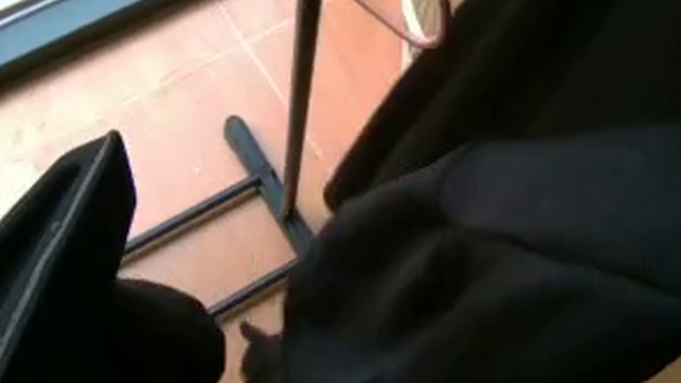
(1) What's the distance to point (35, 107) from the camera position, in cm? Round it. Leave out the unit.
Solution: 129
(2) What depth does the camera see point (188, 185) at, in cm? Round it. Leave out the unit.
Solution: 126
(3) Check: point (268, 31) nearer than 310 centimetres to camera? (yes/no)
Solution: yes
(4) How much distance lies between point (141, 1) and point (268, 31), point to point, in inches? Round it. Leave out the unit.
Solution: 9
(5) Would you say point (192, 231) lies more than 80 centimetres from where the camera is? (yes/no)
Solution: yes
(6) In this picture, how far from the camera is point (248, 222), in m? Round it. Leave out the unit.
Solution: 1.25
